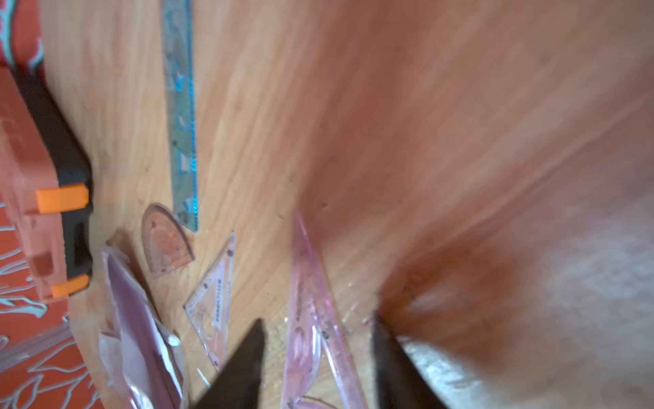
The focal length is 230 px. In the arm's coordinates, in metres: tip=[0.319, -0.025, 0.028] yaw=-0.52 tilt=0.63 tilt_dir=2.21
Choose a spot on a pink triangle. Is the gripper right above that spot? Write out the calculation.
Pink triangle: pixel (311, 318)
Where the gripper would land: (339, 308)
Error right in the image ≈ -0.017 m
Error up in the image ≈ -0.013 m
Image right, in the arm's axes = (cos(yaw), sin(yaw)) = (cos(-0.52), sin(-0.52)) = (0.868, -0.497)
Image up, in the arm's axes = (-sin(yaw), cos(yaw)) = (0.497, 0.868)
Move = error right × image right + error up × image up = -0.017 × (0.868, -0.497) + (-0.013) × (0.497, 0.868) = (-0.021, -0.003) m
Target = tip + move = (0.319, -0.025) + (-0.021, -0.003) = (0.298, -0.028) m
Distance to move = √((-0.021)² + (-0.003)²) = 0.021 m
Lined up (within 0.02 m)? 0.021 ≥ 0.02, so no
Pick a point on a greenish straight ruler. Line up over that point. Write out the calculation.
Greenish straight ruler: pixel (182, 117)
Where the gripper would land: (339, 308)
Error right in the image ≈ -0.115 m
Error up in the image ≈ 0.084 m
Image right, in the arm's axes = (cos(yaw), sin(yaw)) = (cos(-0.52), sin(-0.52)) = (0.868, -0.497)
Image up, in the arm's axes = (-sin(yaw), cos(yaw)) = (0.497, 0.868)
Move = error right × image right + error up × image up = -0.115 × (0.868, -0.497) + 0.084 × (0.497, 0.868) = (-0.058, 0.130) m
Target = tip + move = (0.319, -0.025) + (-0.058, 0.130) = (0.261, 0.105) m
Distance to move = √((-0.058)² + 0.130²) = 0.142 m
Lined up already (within 0.02 m)? 0.142 ≥ 0.02, so no
